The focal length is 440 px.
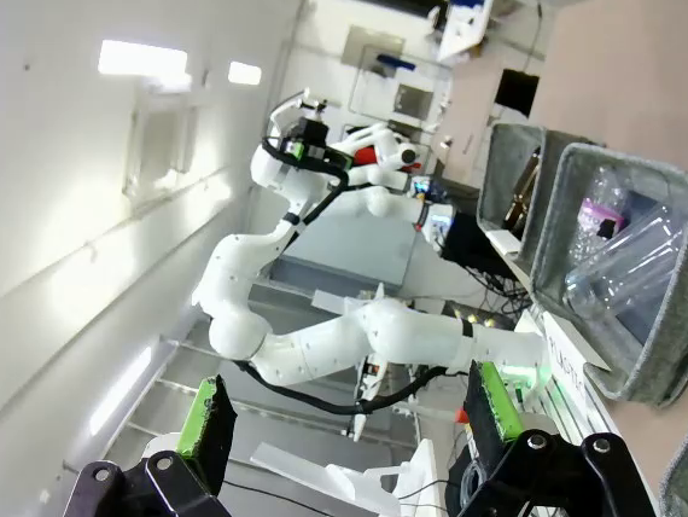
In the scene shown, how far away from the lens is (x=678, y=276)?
0.949 ft

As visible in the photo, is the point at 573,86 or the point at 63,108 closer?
the point at 573,86

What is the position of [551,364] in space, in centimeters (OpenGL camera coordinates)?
(42.5, -21.3, -81.8)

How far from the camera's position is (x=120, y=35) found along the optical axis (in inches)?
73.89

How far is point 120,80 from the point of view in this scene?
6.619 ft

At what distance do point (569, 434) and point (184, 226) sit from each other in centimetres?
319.6

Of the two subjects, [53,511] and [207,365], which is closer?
[53,511]

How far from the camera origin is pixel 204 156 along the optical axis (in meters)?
3.481

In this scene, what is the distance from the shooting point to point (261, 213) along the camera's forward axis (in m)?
4.910

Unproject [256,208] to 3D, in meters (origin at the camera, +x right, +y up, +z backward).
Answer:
(-0.985, 0.569, -4.898)

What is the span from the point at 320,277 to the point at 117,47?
3.572 meters

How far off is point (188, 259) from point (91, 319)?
1.407 m

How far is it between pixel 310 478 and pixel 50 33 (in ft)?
6.242

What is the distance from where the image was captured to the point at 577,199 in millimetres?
545

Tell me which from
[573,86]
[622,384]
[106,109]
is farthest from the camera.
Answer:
[106,109]

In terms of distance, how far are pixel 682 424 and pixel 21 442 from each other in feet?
8.251

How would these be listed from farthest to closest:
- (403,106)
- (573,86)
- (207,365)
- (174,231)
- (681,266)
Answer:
(403,106) > (207,365) > (174,231) > (573,86) > (681,266)

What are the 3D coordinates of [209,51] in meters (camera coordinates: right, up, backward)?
(-1.005, 1.572, -2.982)

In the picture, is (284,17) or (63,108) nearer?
(63,108)

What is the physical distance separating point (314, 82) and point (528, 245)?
4986 mm

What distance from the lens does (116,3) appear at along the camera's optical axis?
5.702ft

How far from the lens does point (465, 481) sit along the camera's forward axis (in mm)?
902

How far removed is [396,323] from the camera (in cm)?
86.8
